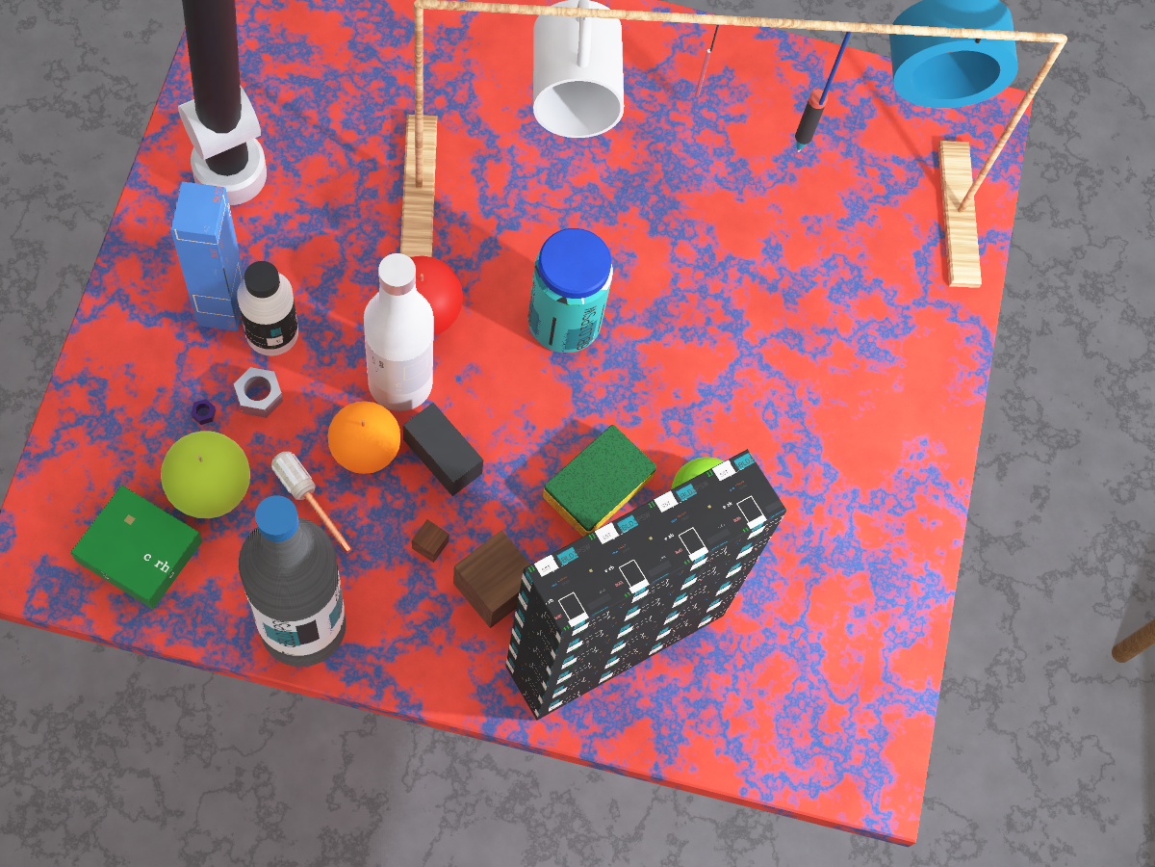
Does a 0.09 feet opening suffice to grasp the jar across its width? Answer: Nope.
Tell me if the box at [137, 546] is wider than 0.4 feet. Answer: Nope.
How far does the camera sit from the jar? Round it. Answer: 5 feet.
